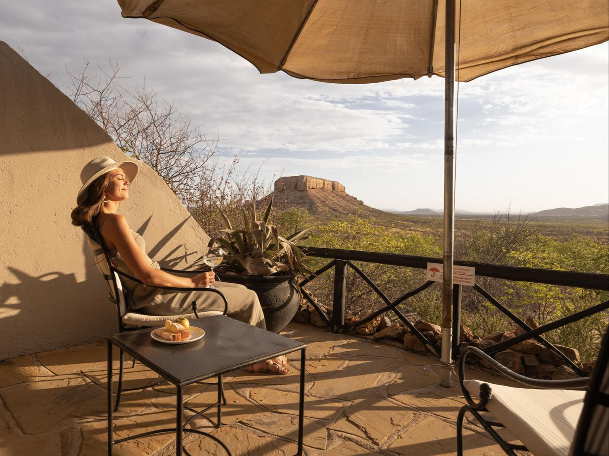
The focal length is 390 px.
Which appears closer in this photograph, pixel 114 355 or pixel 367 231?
pixel 114 355

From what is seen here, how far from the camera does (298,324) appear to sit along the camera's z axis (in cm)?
420

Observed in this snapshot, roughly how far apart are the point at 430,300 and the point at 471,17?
369 cm

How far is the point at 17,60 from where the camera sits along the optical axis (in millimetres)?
3086

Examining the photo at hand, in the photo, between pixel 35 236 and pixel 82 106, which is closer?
pixel 35 236

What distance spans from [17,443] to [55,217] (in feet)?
6.19

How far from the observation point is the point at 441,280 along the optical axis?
2.82 meters

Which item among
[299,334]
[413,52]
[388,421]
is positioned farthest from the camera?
[299,334]

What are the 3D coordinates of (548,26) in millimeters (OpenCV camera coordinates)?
(1409, -1169, 2229)

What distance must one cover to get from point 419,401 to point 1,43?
13.5 feet

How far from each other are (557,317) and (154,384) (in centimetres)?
775

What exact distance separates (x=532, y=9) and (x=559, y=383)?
6.69ft

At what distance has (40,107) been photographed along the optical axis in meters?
3.20

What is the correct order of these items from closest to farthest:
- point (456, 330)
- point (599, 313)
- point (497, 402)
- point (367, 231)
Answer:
1. point (497, 402)
2. point (456, 330)
3. point (599, 313)
4. point (367, 231)

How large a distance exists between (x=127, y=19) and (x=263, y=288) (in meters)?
2.13

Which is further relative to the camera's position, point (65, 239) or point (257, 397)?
point (65, 239)

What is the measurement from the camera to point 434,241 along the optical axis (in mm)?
13359

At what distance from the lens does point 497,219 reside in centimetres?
953

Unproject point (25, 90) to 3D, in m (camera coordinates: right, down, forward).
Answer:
(-2.26, -1.12, 3.12)

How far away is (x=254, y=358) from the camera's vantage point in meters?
1.54

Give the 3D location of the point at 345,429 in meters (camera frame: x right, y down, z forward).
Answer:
(0.23, 1.14, 2.17)

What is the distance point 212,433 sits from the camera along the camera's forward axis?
208 centimetres

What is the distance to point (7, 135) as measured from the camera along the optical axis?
9.95ft
